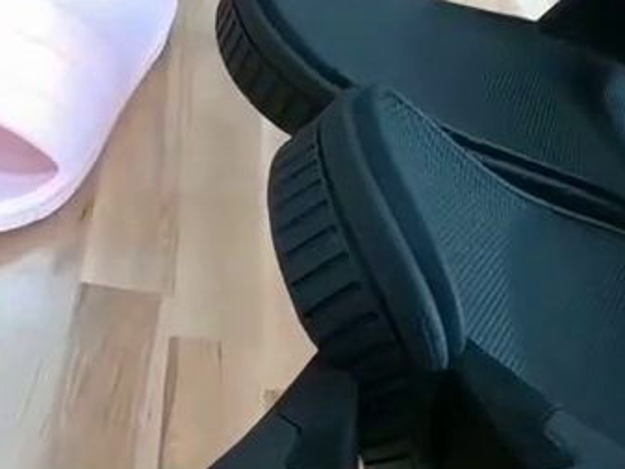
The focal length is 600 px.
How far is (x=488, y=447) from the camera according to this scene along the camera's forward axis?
7.0 cm

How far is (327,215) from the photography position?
3.99 inches

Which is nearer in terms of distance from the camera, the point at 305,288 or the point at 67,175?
the point at 305,288

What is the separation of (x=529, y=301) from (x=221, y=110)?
30.1cm

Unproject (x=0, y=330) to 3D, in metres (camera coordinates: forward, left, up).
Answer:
(0.261, 0.132, -0.041)

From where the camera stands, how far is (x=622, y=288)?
0.502 feet

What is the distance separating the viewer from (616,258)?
16.0cm

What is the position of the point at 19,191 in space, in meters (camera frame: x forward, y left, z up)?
(0.284, 0.134, 0.019)

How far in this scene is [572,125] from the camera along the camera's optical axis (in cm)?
19.2

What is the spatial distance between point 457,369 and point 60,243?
0.254 m

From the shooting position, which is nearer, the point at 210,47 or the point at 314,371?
the point at 314,371

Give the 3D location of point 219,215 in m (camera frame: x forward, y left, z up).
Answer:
(0.346, 0.052, 0.010)

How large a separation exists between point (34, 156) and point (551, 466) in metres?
0.282

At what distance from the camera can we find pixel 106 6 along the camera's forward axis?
1.226 feet

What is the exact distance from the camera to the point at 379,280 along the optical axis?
0.305ft

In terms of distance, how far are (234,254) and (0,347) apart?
0.122m

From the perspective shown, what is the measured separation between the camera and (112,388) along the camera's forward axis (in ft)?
0.866

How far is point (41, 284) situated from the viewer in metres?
0.281

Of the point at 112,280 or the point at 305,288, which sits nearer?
the point at 305,288

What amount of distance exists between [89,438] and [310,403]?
8.01 inches

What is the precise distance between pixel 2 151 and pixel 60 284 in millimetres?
67

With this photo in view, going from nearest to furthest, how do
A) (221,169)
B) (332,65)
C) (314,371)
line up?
(314,371) → (332,65) → (221,169)

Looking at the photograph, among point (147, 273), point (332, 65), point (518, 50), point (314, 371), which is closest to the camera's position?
point (314, 371)
